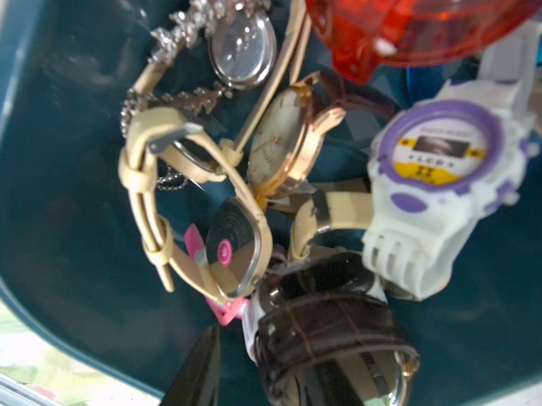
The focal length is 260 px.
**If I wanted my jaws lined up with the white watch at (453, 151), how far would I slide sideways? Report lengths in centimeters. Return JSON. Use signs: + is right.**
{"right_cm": 4.8}

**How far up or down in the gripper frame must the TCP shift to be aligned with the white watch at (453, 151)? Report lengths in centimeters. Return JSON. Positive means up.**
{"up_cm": 6.8}

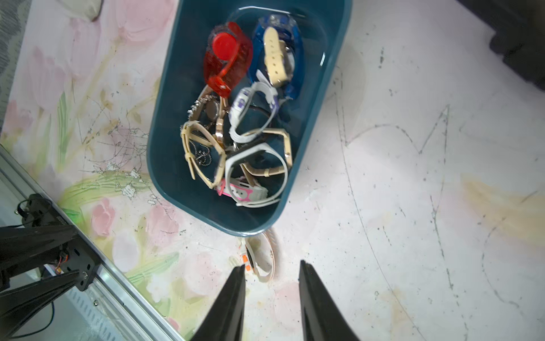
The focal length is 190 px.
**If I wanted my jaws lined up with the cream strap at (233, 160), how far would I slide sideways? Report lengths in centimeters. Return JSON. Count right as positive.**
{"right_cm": -3.9}

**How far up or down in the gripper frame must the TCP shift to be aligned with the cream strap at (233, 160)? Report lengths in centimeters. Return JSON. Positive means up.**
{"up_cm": 0.6}

